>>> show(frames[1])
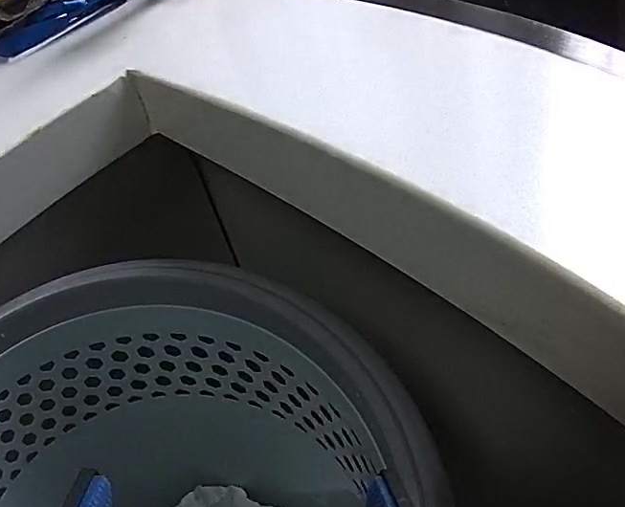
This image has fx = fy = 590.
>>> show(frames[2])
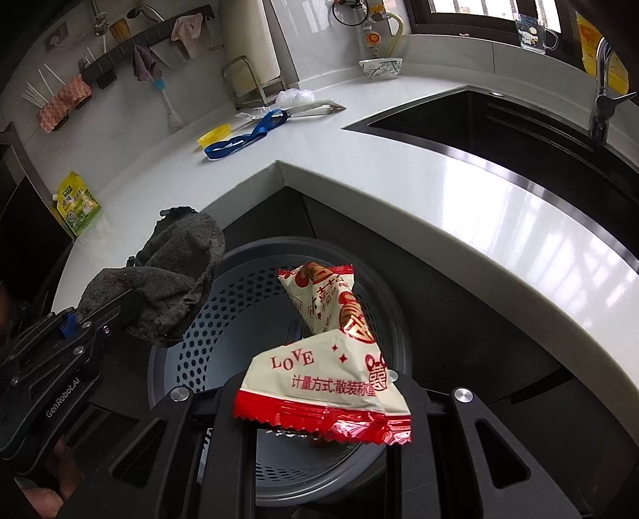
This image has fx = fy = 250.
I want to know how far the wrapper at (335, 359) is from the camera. 68 mm.
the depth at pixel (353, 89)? 447 mm.
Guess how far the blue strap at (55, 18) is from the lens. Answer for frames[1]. 325 mm.
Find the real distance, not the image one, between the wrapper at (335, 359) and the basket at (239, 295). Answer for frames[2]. 270 mm.
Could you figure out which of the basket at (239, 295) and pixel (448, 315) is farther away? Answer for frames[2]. The basket at (239, 295).
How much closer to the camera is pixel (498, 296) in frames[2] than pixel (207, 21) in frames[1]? 151 mm.
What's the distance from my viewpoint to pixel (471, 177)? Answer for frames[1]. 153 mm.
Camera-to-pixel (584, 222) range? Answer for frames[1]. 135 mm.
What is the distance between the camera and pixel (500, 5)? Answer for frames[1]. 364 mm.
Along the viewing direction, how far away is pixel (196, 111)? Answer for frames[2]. 573 mm.
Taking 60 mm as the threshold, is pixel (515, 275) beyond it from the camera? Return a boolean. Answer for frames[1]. True
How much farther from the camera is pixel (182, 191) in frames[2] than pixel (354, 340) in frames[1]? 81 mm.
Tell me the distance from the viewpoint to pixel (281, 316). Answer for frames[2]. 357 mm.
